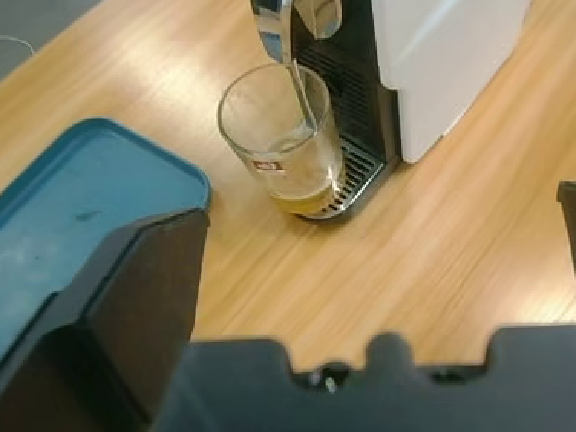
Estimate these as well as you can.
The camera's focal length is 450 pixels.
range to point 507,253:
321 mm
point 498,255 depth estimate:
322 mm
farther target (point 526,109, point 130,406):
Point 526,109
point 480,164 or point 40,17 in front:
Point 480,164
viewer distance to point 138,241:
97 mm
